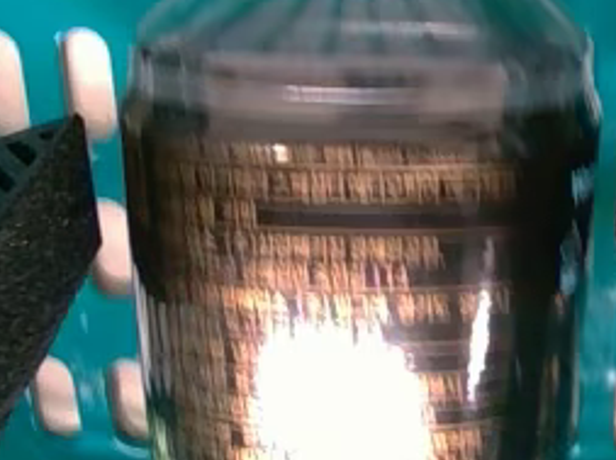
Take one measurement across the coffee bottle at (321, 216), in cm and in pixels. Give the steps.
True size ≈ 6.1 cm
Edges: (130, 216), (588, 216)
Size in the image = 588 - 130 = 458 px
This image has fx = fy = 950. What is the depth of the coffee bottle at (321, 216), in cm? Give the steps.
Distance from the camera = focal length · true size / size in the image = 950 · 6.1 / 458 = 12.7 cm
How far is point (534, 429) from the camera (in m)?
0.133
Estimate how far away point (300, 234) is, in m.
0.115
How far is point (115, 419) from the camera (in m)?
0.216
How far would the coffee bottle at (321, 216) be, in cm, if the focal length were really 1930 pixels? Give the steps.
Distance from the camera = focal length · true size / size in the image = 1930 · 6.1 / 458 = 25.7 cm
